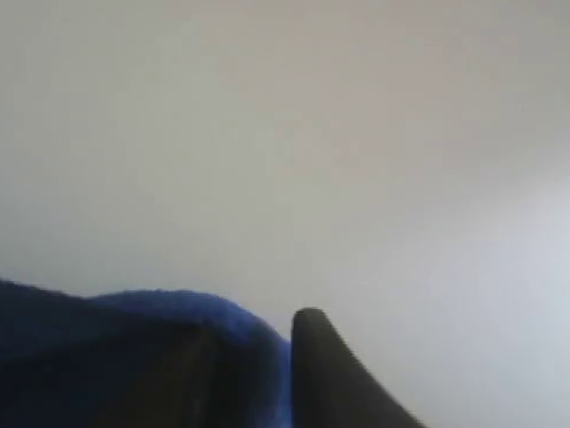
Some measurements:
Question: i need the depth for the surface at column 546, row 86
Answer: About 31.7cm.

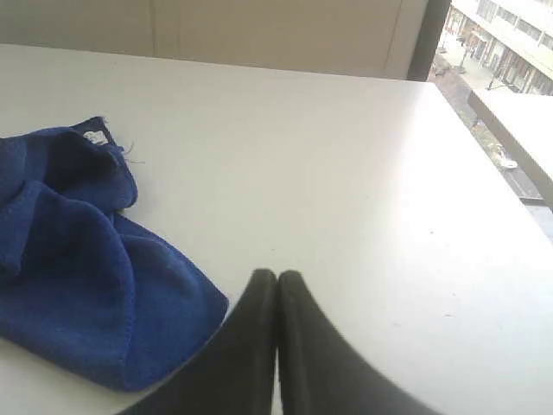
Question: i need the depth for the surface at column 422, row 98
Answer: About 70.7cm.

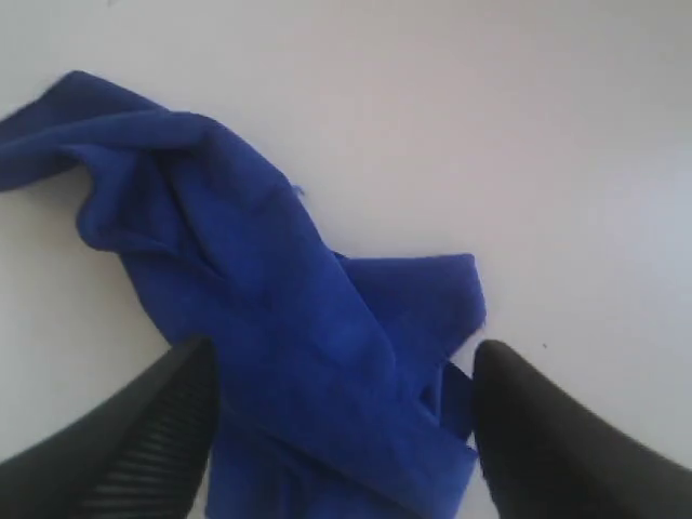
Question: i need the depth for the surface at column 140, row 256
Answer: About 30.4cm.

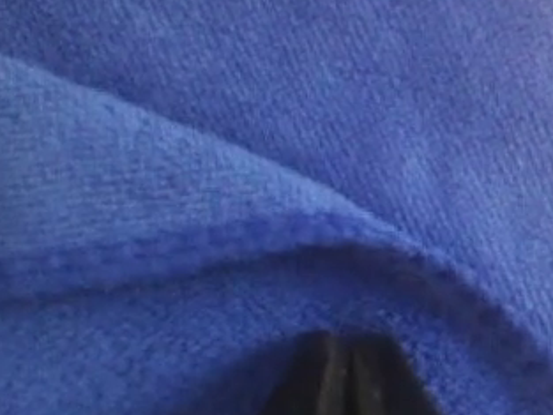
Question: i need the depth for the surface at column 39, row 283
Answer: About 11.3cm.

